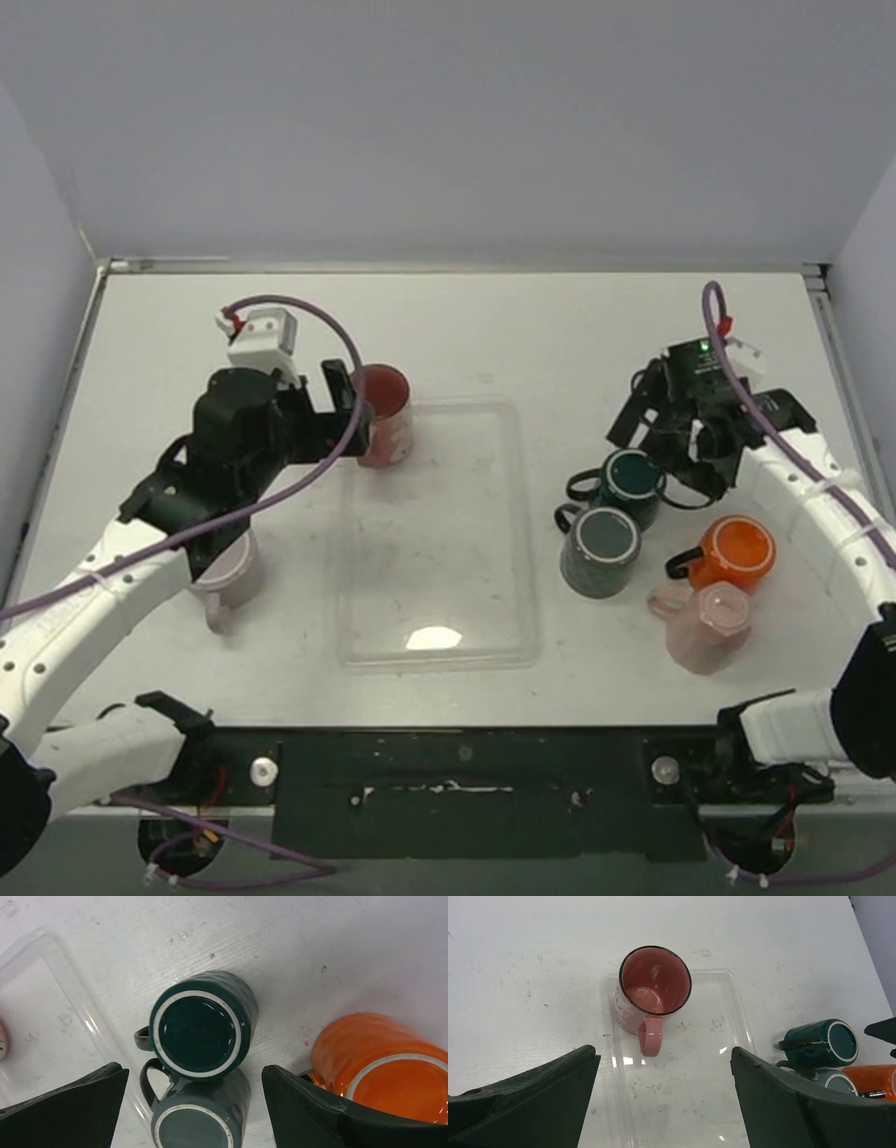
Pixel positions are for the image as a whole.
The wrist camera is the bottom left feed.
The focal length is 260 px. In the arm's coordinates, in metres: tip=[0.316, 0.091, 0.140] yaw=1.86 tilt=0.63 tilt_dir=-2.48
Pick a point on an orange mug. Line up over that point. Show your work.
Orange mug: pixel (381, 1066)
Going straight down, the gripper lands at: (209, 1042)
Offset right in the image ≈ 0.118 m
Offset up in the image ≈ -0.007 m
Image right, in the arm's axes = (cos(yaw), sin(yaw)) = (cos(1.86), sin(1.86)) = (-0.285, 0.958)
Image up, in the arm's axes = (-sin(yaw), cos(yaw)) = (-0.958, -0.285)
Move = offset right * image right + offset up * image up = 0.118 * (-0.285, 0.958) + (-0.007) * (-0.958, -0.285) = (-0.027, 0.115) m
Goal = tip + move = (0.316, 0.091) + (-0.027, 0.115) = (0.289, 0.206) m
Distance to move = sqrt((-0.027)^2 + 0.115^2) = 0.118 m
Lined up before the move (within 0.02 m)? 0.118 >= 0.02, so no
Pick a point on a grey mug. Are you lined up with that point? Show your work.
Grey mug: pixel (197, 1130)
Going straight down, the gripper lands at: (209, 1042)
Offset right in the image ≈ -0.009 m
Offset up in the image ≈ -0.079 m
Image right, in the arm's axes = (cos(yaw), sin(yaw)) = (cos(1.86), sin(1.86)) = (-0.285, 0.958)
Image up, in the arm's axes = (-sin(yaw), cos(yaw)) = (-0.958, -0.285)
Move = offset right * image right + offset up * image up = -0.009 * (-0.285, 0.958) + (-0.079) * (-0.958, -0.285) = (0.078, 0.014) m
Goal = tip + move = (0.316, 0.091) + (0.078, 0.014) = (0.394, 0.105) m
Distance to move = sqrt(0.078^2 + 0.014^2) = 0.079 m
Lined up (within 0.02 m)? 0.079 >= 0.02, so no
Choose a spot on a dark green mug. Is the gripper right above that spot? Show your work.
Dark green mug: pixel (200, 1024)
Going straight down, the gripper lands at: (209, 1042)
Offset right in the image ≈ -0.007 m
Offset up in the image ≈ 0.014 m
Image right, in the arm's axes = (cos(yaw), sin(yaw)) = (cos(1.86), sin(1.86)) = (-0.285, 0.958)
Image up, in the arm's axes = (-sin(yaw), cos(yaw)) = (-0.958, -0.285)
Move = offset right * image right + offset up * image up = -0.007 * (-0.285, 0.958) + 0.014 * (-0.958, -0.285) = (-0.011, -0.011) m
Goal = tip + move = (0.316, 0.091) + (-0.011, -0.011) = (0.305, 0.080) m
Distance to move = sqrt((-0.011)^2 + (-0.011)^2) = 0.016 m
Lined up (within 0.02 m)? 0.016 < 0.02, so yes
